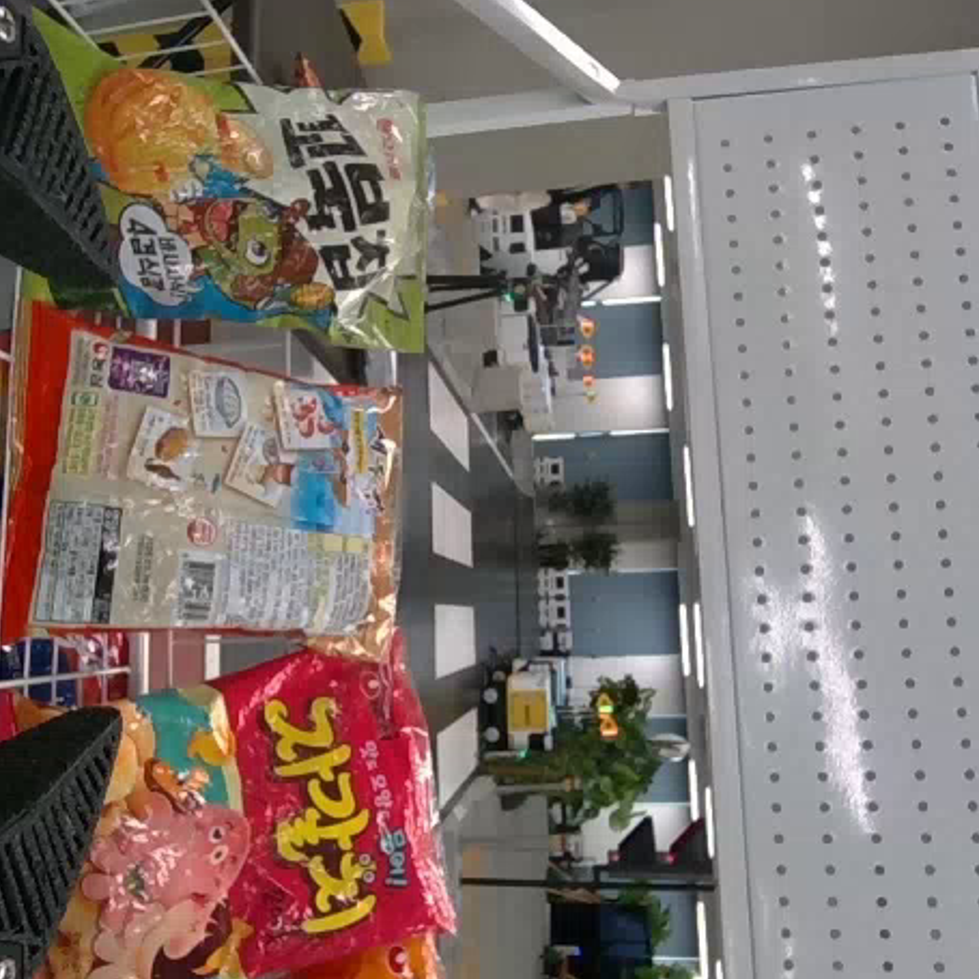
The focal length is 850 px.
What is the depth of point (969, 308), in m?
0.478
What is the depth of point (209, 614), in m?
0.434
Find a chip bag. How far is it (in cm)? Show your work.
Position in the image: (261, 203)
Endpoints: (211, 318), (243, 85)
Size in pixels = √((243 - 211)² + (318 - 85)²) = 235 px
True size ≈ 13.6 cm
Depth = focal length · true size / size in pixels = 850 · 13.6 / 235 = 49.2 cm
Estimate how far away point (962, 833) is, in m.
0.434
